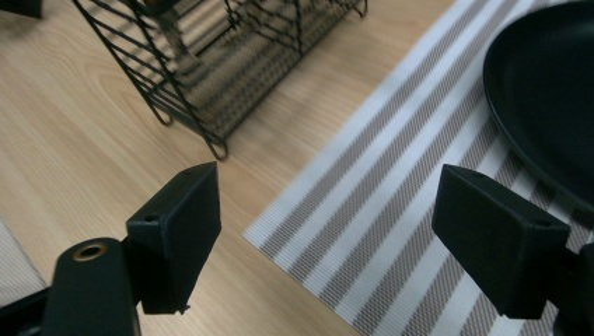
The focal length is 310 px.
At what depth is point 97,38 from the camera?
321 mm

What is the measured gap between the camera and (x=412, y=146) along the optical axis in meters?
0.218

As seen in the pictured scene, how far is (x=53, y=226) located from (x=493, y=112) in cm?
30.5

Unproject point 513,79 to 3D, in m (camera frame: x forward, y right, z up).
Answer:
(0.224, 0.161, 0.066)

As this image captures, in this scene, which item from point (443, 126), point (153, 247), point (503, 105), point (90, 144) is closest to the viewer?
point (153, 247)

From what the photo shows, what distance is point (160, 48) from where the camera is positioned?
0.976ft

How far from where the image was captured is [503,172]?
201mm

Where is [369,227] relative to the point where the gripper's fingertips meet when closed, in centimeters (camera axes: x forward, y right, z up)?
(7.8, 3.7, -3.1)

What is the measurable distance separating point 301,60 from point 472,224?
0.228 meters

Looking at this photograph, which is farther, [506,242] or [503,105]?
[503,105]

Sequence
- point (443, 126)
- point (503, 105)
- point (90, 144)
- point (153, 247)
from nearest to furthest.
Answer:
point (153, 247)
point (503, 105)
point (443, 126)
point (90, 144)

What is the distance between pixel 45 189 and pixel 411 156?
0.272m

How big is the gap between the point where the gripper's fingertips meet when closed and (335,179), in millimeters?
99

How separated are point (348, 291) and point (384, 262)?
0.091 feet

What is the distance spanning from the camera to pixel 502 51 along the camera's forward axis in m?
0.227

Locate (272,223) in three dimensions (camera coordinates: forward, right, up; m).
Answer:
(0.198, -0.016, -0.036)

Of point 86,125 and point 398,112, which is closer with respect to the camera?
point 398,112

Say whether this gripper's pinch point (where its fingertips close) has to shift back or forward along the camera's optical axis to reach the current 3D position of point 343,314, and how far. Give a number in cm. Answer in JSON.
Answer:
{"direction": "forward", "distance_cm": 5.5}

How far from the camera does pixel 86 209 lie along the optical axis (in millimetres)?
216

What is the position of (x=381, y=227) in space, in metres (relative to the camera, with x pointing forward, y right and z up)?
(0.190, 0.053, -0.037)

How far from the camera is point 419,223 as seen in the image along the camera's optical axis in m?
0.189

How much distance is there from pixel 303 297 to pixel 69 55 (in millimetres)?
333

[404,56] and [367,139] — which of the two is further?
[404,56]

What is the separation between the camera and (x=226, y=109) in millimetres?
252

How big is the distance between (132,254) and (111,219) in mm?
175

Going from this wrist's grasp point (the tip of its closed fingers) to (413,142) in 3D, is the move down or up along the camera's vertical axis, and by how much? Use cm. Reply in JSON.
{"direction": "up", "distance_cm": 2.5}

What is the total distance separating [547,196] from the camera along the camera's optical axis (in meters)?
0.190
